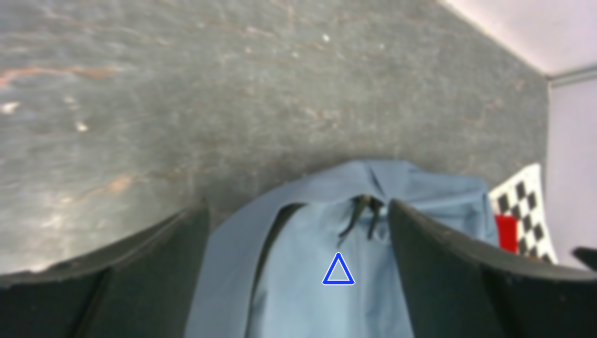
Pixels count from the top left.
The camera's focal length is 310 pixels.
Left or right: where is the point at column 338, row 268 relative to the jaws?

right

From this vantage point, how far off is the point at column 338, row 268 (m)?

0.300 m

